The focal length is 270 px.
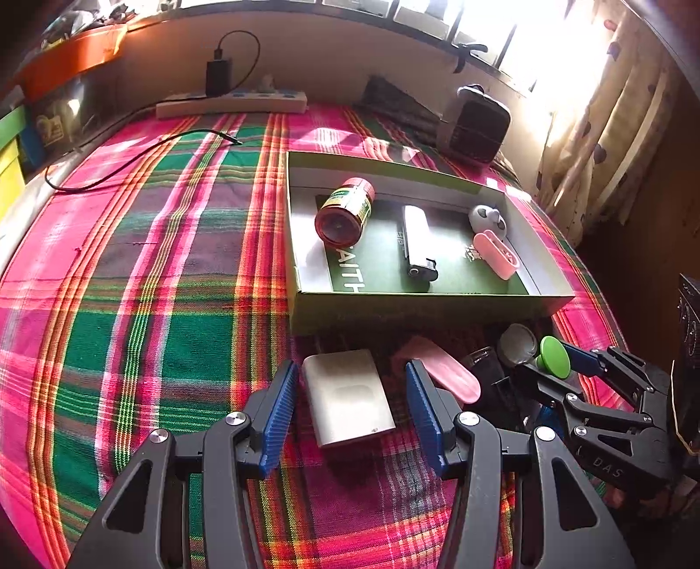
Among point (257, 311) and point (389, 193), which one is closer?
point (257, 311)

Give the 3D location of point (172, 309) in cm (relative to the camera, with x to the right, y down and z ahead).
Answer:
(-9.9, 0.6, 12.8)

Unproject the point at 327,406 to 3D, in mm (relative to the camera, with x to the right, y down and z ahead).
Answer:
(-9, 44, 102)

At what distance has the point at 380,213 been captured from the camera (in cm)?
22.0

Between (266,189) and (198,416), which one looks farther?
(266,189)

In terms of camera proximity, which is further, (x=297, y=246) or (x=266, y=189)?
(x=266, y=189)

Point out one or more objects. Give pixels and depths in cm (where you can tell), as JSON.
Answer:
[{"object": "cream rectangular box", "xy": [347, 401], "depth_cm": 10.6}, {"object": "loose cable", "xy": [131, 161]}]

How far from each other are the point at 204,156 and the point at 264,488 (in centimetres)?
28.9

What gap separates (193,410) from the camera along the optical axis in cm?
10.2

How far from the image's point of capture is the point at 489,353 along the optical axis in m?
0.14

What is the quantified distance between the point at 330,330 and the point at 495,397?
0.313ft

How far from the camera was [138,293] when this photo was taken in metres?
0.12

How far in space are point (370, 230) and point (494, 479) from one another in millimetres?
184

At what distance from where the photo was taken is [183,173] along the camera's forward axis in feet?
0.66

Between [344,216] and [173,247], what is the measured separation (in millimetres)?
117

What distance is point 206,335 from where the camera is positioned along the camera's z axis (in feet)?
0.41

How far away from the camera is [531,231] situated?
0.23 m

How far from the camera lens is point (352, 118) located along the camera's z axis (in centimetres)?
39.9
